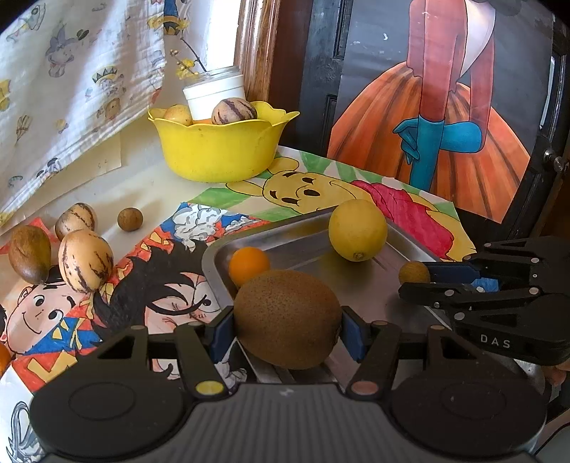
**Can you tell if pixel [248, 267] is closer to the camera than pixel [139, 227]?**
yes

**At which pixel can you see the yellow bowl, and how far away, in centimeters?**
[218, 149], 29.6 cm

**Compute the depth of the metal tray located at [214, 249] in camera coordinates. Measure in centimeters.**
roughly 23.0 cm

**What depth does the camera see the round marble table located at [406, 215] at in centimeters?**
I don't see any round marble table in this image.

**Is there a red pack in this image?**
no

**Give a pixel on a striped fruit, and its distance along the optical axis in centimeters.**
[233, 112], 26.5 cm

